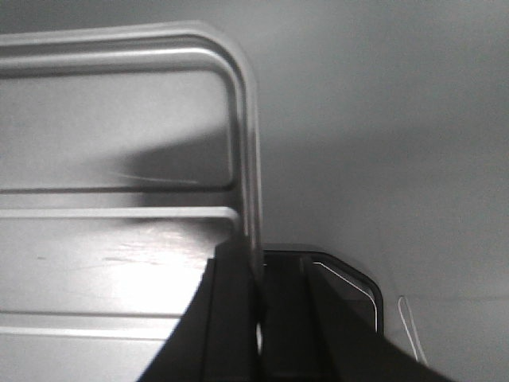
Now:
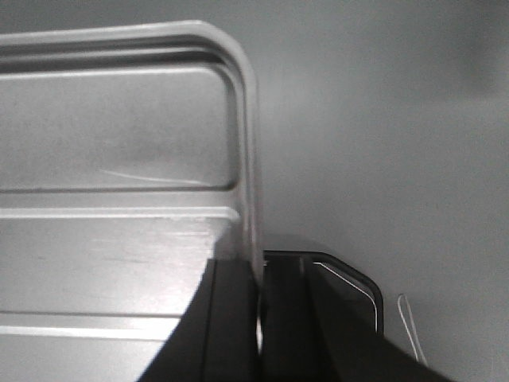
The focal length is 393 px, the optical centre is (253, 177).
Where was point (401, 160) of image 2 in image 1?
[401, 161]
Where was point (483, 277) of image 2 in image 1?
[484, 278]
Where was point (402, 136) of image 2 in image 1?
[402, 137]
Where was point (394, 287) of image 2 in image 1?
[394, 288]
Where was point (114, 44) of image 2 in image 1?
moved
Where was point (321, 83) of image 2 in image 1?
[321, 85]
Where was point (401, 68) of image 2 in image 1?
[401, 68]
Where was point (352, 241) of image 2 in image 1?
[353, 242]
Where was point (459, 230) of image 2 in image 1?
[459, 231]
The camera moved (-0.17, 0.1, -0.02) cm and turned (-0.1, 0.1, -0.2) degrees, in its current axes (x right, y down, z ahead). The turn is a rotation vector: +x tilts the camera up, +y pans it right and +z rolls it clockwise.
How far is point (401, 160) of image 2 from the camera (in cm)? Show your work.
Same point in image 1: (401, 161)
Lens distortion: small
With the camera's turn undone = (401, 161) rotated by (0.1, -0.1, 0.2) degrees = (400, 161)
Shift in x = 400 − 401 = -1 px, too small to triangulate
Depth ≈ 96.8 cm
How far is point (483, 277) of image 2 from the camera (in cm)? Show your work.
Same point in image 1: (484, 278)
Lens distortion: small
With the camera's turn undone = (484, 278) rotated by (0.1, -0.1, 0.2) degrees = (483, 278)
Shift in y = 278 − 277 = 1 px, too small to triangulate
Depth ≈ 97.9 cm
